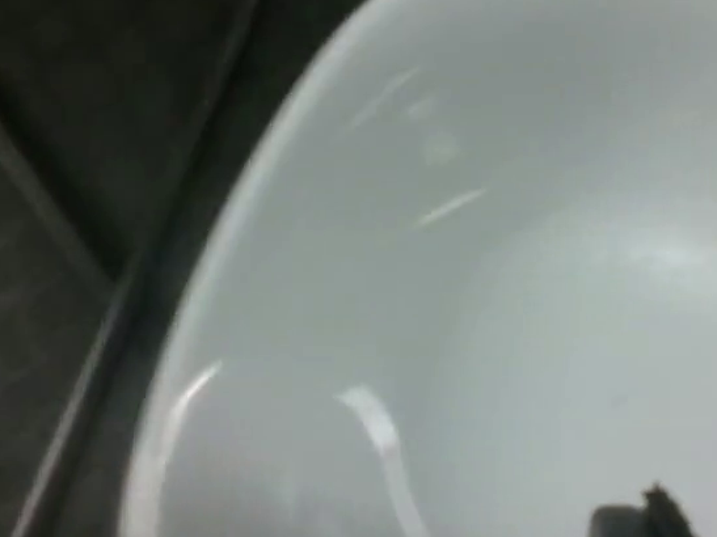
[request] how far apart pixel [557, 493] and pixel [400, 15]
Give it in inches. No need to be exact. Say it as you would aloud.
[reply] Three inches
[request] Guess how far the plate at [629, 250] is from the lens. Give it in inches. No need to be exact. Say it as you would aloud.
[reply] Seven inches
[request] Report the point-to-point distance between pixel [74, 168] and the plate at [629, 250]. Give it in inches. No need to be exact. Say it as you would aloud.
[reply] Four inches
